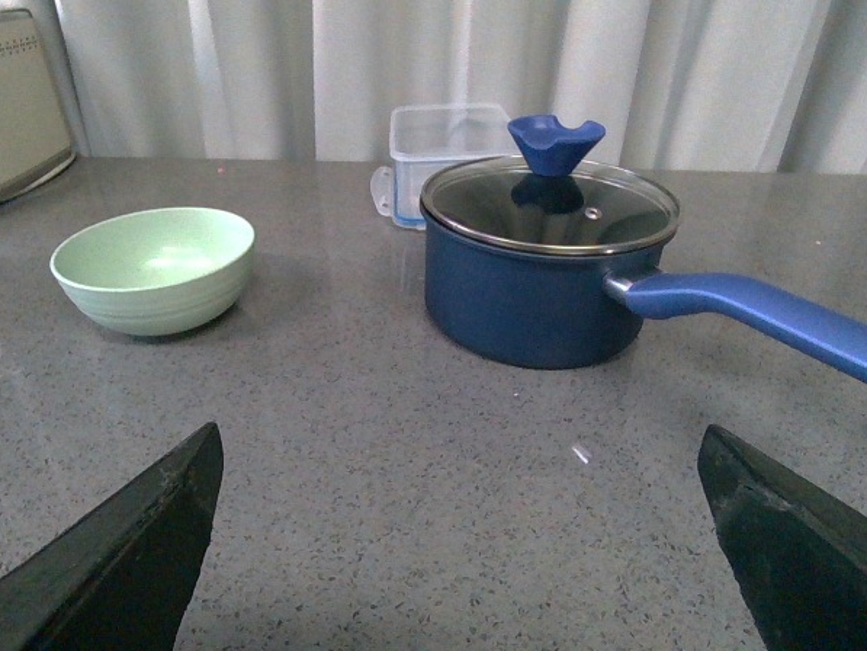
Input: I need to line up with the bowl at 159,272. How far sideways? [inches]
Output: 8.1 in to the left.
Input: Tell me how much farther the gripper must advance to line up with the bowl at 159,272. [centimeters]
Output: 34.1 cm.
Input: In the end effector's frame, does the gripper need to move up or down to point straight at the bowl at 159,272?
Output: Down.
